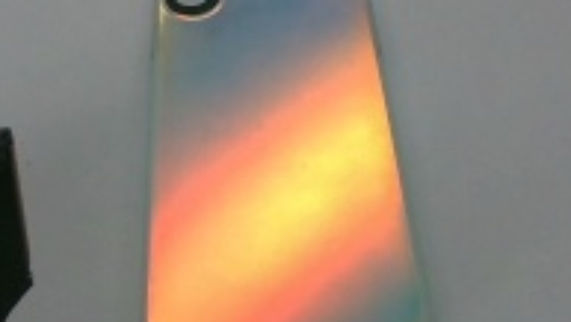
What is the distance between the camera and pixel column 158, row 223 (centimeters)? 18.4 cm
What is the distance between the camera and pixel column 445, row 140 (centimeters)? 20.4 cm
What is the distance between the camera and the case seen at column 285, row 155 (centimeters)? 19.5 cm
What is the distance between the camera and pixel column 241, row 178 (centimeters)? 19.1 cm
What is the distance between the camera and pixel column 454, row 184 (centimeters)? 19.6 cm
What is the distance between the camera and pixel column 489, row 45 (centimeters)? 22.2 cm
